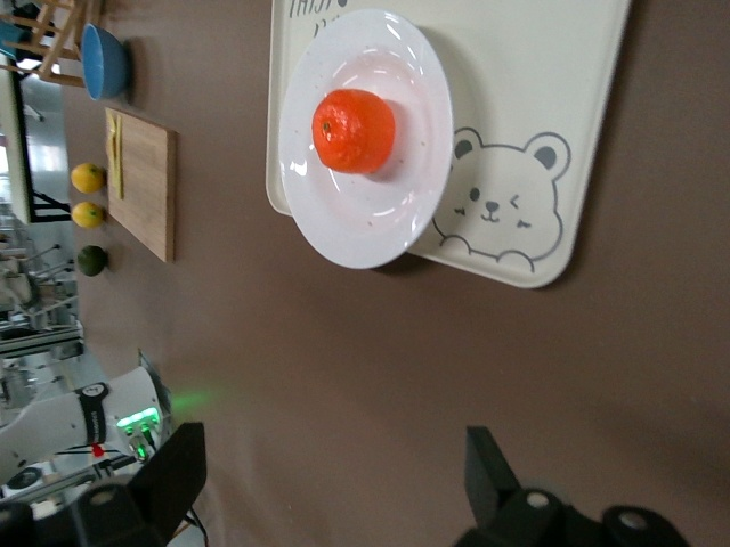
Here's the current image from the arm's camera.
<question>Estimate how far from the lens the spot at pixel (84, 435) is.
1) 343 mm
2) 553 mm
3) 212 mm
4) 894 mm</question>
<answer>4) 894 mm</answer>
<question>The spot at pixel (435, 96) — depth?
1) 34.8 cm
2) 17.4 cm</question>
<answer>1) 34.8 cm</answer>
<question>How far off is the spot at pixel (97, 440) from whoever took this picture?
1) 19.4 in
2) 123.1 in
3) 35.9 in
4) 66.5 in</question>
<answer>3) 35.9 in</answer>
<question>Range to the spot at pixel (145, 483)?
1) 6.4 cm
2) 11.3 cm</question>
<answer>2) 11.3 cm</answer>
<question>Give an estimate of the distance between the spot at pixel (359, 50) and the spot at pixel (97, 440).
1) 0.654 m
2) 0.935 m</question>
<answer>2) 0.935 m</answer>
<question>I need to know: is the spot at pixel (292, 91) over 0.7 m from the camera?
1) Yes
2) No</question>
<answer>2) No</answer>
